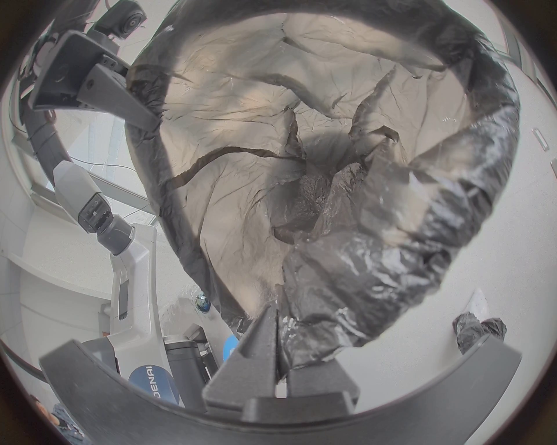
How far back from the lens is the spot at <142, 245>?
272 mm.
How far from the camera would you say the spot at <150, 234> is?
313 mm.
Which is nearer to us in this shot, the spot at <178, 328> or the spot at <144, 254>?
The spot at <144, 254>.
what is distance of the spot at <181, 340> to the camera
234 mm.
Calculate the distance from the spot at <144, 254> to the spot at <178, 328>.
252 mm.
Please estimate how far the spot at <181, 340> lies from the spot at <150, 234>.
263 mm.
